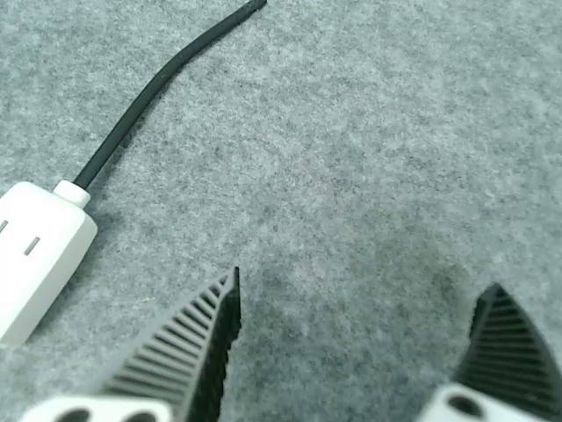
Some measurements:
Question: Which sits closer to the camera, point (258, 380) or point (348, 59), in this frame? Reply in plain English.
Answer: point (258, 380)

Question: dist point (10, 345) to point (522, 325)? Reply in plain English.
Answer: The distance is about 5.9 inches.

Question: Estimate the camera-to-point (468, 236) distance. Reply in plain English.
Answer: 6.9 inches from the camera.

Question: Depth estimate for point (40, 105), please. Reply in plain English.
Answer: It's 6.5 inches away.

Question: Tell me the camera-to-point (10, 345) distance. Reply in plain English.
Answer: Maybe 5.0 inches.

